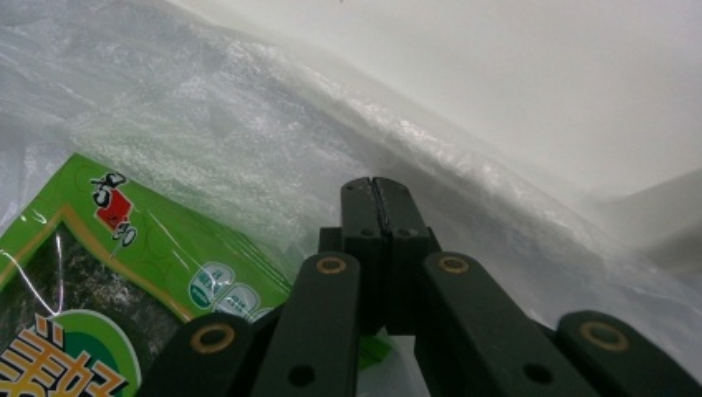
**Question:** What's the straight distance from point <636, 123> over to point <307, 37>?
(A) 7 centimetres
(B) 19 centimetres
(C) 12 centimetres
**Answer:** C

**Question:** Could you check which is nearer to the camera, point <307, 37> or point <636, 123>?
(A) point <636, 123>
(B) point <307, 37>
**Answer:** A

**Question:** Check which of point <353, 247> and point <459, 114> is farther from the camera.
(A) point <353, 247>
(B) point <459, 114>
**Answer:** B

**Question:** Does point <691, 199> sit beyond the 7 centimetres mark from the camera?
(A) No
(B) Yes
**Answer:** B

